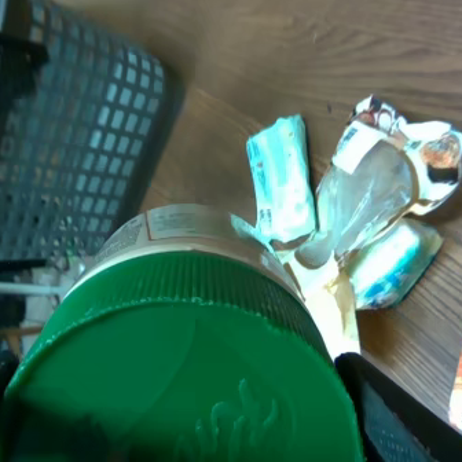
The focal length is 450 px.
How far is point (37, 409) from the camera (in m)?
0.07
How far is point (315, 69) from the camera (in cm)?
46.5
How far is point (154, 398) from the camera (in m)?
0.07
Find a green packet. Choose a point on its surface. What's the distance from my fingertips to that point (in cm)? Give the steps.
Where the fingertips would meet: at (190, 376), depth ≈ 9.5 cm
Green packet: at (385, 268), depth ≈ 31.3 cm
Ahead = object depth - fingertip depth = 31.3 - 9.5 = 21.8 cm
Right of the fingertips ≈ 13.7 cm
Down from the fingertips ≈ 0.5 cm
Total distance = √(ahead² + right² + down²) = √(21.8² + 13.7² + 0.5²) = 25.8 cm
